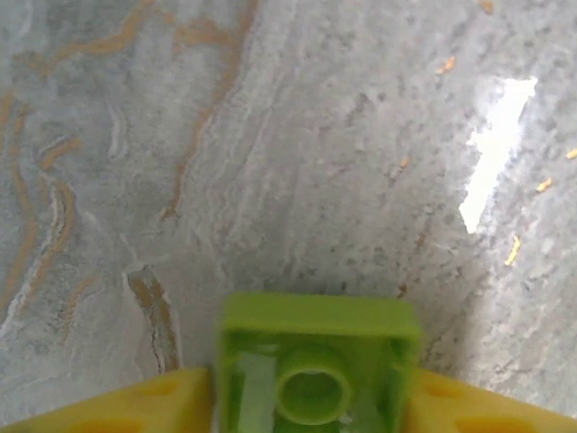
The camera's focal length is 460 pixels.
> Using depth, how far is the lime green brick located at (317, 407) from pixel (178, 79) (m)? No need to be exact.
0.06 meters
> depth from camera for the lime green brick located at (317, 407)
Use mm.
77 millimeters
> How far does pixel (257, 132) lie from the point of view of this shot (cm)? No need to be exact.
7 centimeters
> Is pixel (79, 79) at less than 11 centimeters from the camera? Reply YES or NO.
YES
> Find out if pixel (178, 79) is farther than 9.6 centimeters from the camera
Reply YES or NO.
NO
